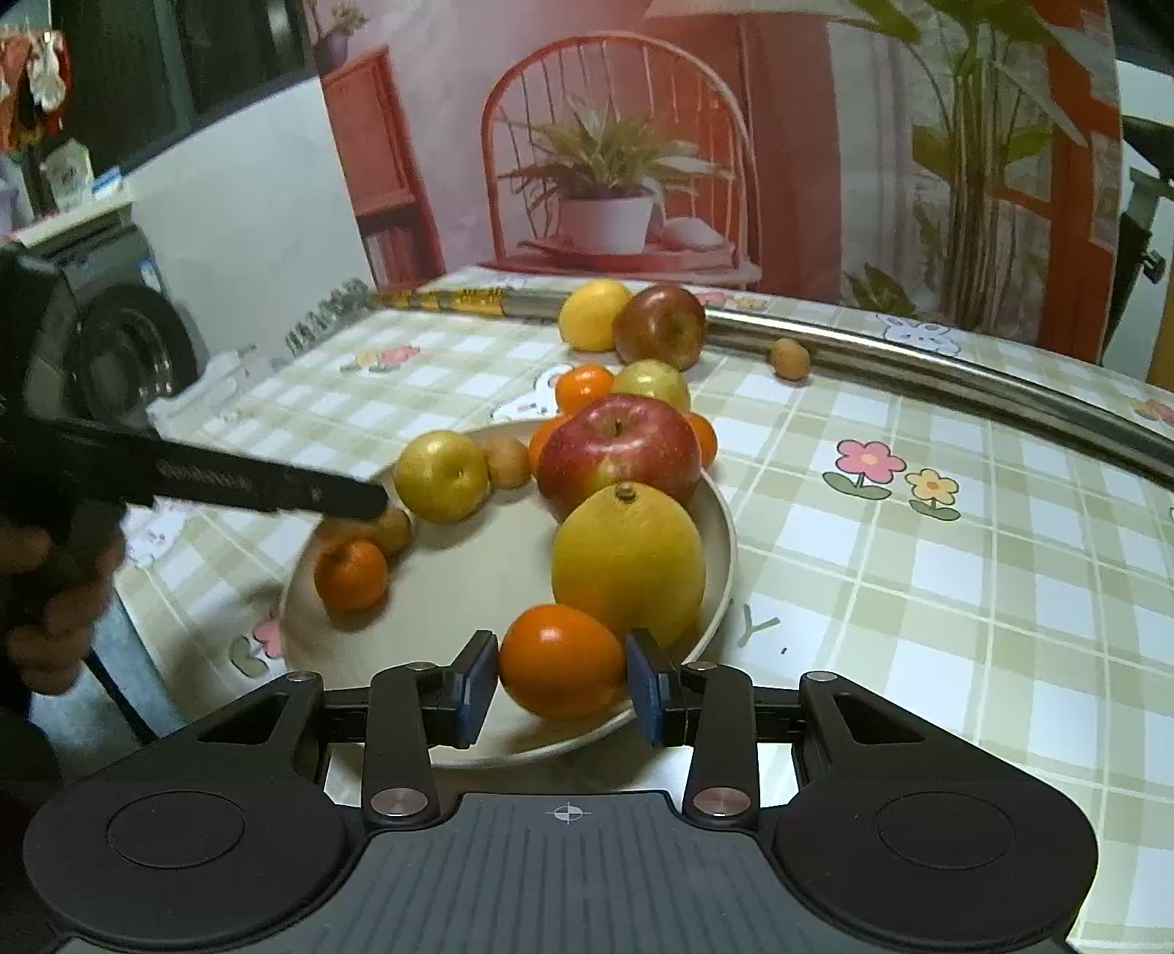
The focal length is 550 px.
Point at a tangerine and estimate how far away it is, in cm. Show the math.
Pixel: (560, 664)
Edges: (561, 605), (561, 720)
Apparent span = 720 - 605 = 115 px
Physical span: about 3.0 cm
Distance from the camera = focal length * physical span / apparent span = 550 * 3.0 / 115 = 14.3 cm
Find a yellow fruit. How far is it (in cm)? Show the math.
Pixel: (625, 561)
Edges: (564, 521), (701, 600)
Apparent span = sqrt((701 - 564)^2 + (600 - 521)^2) = 158 px
Physical span: about 5.3 cm
Distance from the camera = focal length * physical span / apparent span = 550 * 5.3 / 158 = 18.4 cm
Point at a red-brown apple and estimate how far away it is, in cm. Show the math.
Pixel: (625, 435)
Edges: (538, 463), (697, 442)
Apparent span = sqrt((697 - 538)^2 + (463 - 442)^2) = 160 px
Physical span: about 6.8 cm
Distance from the camera = focal length * physical span / apparent span = 550 * 6.8 / 160 = 23.4 cm
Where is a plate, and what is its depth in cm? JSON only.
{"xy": [470, 574], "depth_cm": 25.0}
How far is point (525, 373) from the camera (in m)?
0.408
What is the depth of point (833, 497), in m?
0.255
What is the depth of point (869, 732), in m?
0.073
